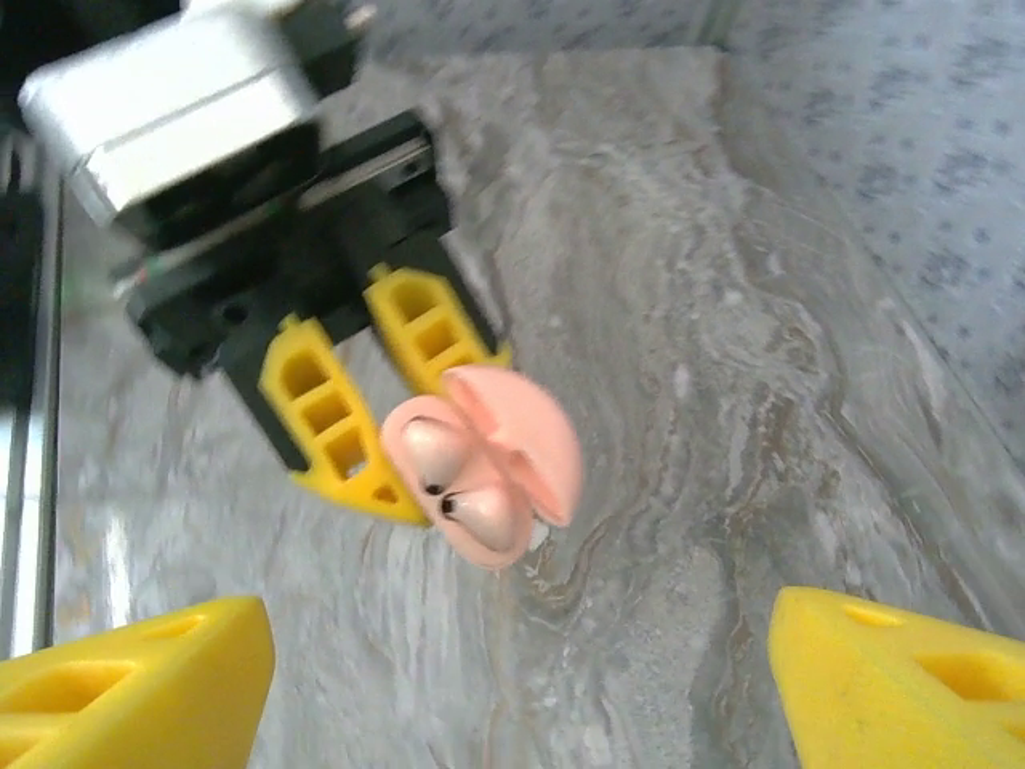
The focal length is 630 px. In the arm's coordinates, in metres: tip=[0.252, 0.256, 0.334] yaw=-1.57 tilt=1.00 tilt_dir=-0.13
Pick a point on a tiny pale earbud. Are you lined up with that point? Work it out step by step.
Tiny pale earbud: at (439, 449)
Going straight down, the gripper lands at: (419, 731)
Gap right in the picture ≈ -0.011 m (as if seen from straight overhead; perspective puts the point's pixel right of the landing spot)
Gap up in the picture ≈ 0.047 m
Picture right, in the arm's axes = (cos(yaw), sin(yaw)) = (cos(-1.57), sin(-1.57)) = (0.001, -1.000)
Picture up, in the arm's axes = (-sin(yaw), cos(yaw)) = (1.000, 0.001)
Move = gap right * picture right + gap up * picture up = -0.011 * (0.001, -1.000) + 0.047 * (1.000, 0.001) = (0.047, 0.011) m
Goal = tip + move = (0.252, 0.256) + (0.047, 0.011) = (0.299, 0.267) m
Length of the move = sqrt(0.047^2 + 0.011^2) = 0.048 m
Lined up (within 0.02 m)? 0.048 >= 0.02, so no
